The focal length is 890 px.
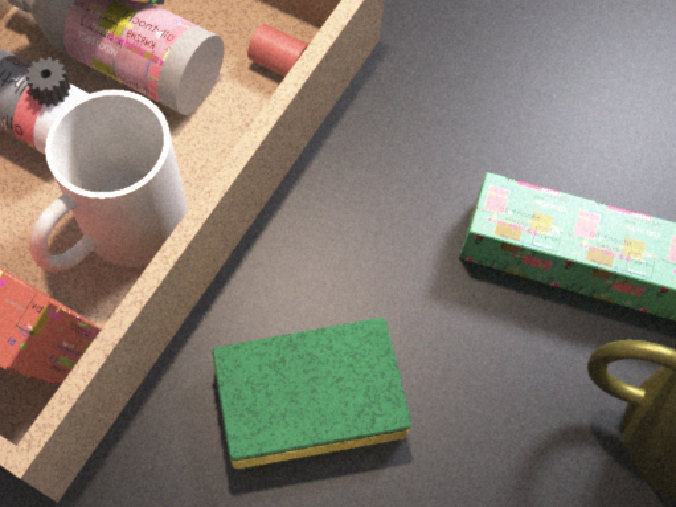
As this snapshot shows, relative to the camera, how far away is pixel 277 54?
1.977 feet

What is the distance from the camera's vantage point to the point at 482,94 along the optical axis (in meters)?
0.625

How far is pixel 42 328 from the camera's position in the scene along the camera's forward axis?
0.448 meters

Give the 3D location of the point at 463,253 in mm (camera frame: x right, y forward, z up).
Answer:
(77, 564, 0)

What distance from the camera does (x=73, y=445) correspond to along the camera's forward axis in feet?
1.560

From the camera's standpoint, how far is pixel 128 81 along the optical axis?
1.912ft

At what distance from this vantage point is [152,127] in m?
0.521

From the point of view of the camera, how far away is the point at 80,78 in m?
0.617

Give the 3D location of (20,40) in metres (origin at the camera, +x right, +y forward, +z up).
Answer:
(-0.231, 0.630, 0.156)

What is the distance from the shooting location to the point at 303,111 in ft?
1.843

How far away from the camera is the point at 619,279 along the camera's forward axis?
53.5 cm

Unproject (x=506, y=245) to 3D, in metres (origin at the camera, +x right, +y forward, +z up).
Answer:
(0.098, 0.539, 0.005)
